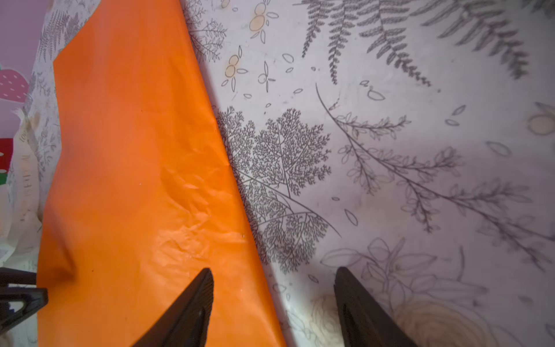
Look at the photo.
Input: Estimate depth: the spot at pixel (x=196, y=302).
1: 15.7 centimeters
2: 7.6 centimeters
3: 3.6 centimeters
4: 32.7 centimeters
Output: 2
Input: Estimate depth: the spot at pixel (x=414, y=208).
1: 8.8 centimeters
2: 4.5 centimeters
Output: 1
Input: Estimate depth: the spot at pixel (x=118, y=166).
1: 36.9 centimeters
2: 19.3 centimeters
3: 5.3 centimeters
4: 10.1 centimeters
Output: 2
Input: Estimate depth: the spot at pixel (x=161, y=214).
1: 26.7 centimeters
2: 15.8 centimeters
3: 45.2 centimeters
Output: 2
Input: Estimate depth: the spot at pixel (x=251, y=305).
1: 5.4 centimeters
2: 11.7 centimeters
Output: 2
Input: Estimate depth: the spot at pixel (x=223, y=19).
1: 15.9 centimeters
2: 144.4 centimeters
3: 69.2 centimeters
4: 33.2 centimeters
Output: 1
Input: How far into the scene is the spot at pixel (x=380, y=250), counting from the camera?
1: 9.2 centimeters
2: 16.0 centimeters
Output: 1
